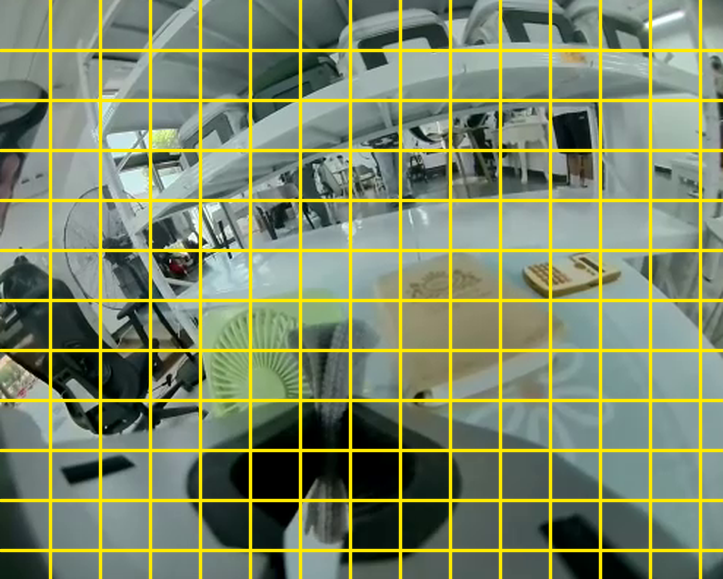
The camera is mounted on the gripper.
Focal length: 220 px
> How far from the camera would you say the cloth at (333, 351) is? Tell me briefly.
Depth: 0.091 m.
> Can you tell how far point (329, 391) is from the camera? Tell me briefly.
About 0.088 m from the camera.
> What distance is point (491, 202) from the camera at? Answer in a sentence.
It's about 0.801 m away.
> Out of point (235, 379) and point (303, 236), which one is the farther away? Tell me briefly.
Farther: point (303, 236)
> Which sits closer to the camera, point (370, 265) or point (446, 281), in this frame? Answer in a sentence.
Point (446, 281) is closer.
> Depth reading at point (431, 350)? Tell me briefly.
0.203 m, roughly.
